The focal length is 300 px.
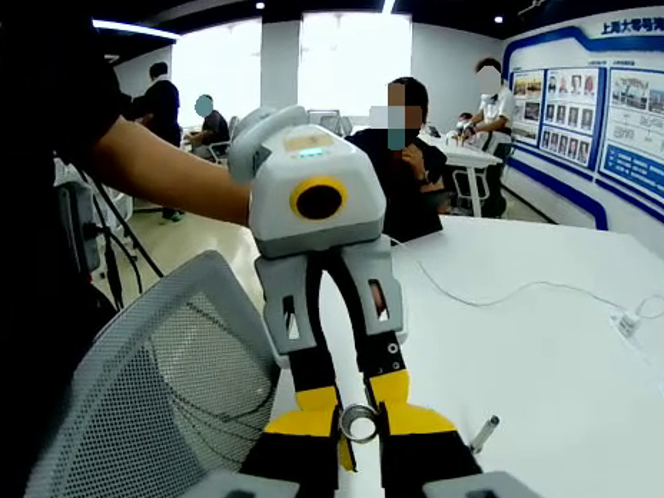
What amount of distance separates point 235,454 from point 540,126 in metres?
4.172

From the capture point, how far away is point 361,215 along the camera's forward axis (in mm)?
163

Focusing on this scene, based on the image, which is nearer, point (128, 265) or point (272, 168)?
point (272, 168)

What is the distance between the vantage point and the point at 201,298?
12.05 inches

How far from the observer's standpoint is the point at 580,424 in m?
0.222

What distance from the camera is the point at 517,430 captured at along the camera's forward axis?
24.4 centimetres

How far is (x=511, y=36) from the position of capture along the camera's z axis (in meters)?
3.129

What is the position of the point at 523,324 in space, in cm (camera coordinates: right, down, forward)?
(30.3, 11.9, 40.1)

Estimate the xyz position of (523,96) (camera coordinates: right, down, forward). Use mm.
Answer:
(2596, -2188, 3203)

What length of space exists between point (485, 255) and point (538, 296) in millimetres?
173

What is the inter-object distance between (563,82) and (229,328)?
381.8 centimetres

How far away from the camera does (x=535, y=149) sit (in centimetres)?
307.6

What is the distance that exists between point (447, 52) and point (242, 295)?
4.909 m

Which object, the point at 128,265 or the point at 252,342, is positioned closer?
the point at 252,342

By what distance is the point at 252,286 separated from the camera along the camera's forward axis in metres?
1.914

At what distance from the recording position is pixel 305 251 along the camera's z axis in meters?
0.180

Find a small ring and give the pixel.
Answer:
(357, 420)

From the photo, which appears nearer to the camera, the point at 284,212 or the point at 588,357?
the point at 284,212
